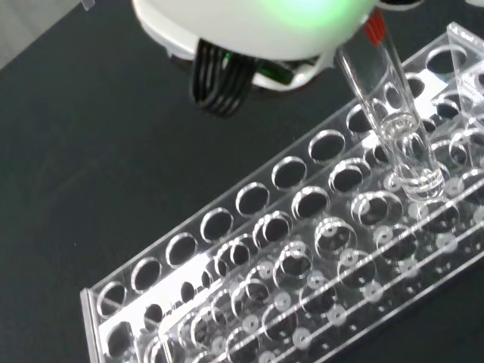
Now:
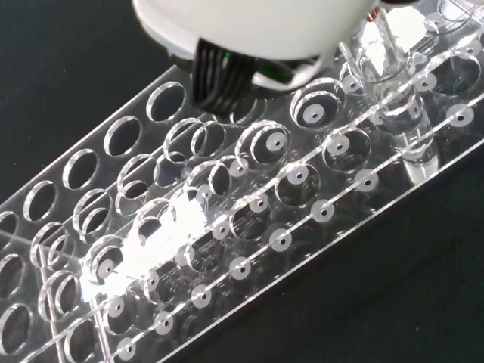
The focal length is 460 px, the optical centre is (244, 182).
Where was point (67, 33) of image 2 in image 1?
[137, 128]
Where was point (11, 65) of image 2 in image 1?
[85, 152]
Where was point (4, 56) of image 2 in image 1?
[77, 143]
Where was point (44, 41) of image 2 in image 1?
[115, 133]
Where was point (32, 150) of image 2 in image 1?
[105, 232]
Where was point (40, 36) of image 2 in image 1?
[111, 128]
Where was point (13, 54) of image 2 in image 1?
[86, 141]
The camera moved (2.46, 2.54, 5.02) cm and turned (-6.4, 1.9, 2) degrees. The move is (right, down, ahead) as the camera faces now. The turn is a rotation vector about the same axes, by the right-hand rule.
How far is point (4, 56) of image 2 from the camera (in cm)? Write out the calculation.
Same point in image 1: (77, 143)
Lens distortion: small
Without the rotation = (77, 143) rotated by (6.4, -1.9, -2) degrees = (55, 96)
Disparity in x = 55 - 4 = 51 px
Pixels from centre = 55 - 244 = -189 px
Depth = (focal length * move right - pixels from centre * move ahead) / disparity = (460 * 2.46 - (-189) * 5.02) / 51 = (1131.6 - (-948.78)) / 51 = 2080.38 / 51 = 40.8 cm
